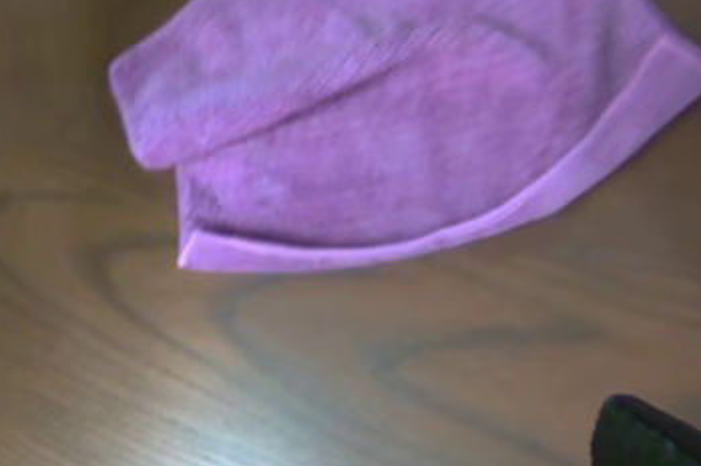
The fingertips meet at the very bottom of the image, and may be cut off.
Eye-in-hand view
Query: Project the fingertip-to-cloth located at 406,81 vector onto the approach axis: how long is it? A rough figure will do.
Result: The approach-axis offset between the TCP and the cloth located at 406,81 is 30cm.
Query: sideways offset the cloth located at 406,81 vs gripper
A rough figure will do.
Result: With respect to the gripper tips, the lateral displacement of the cloth located at 406,81 is 7cm to the right.
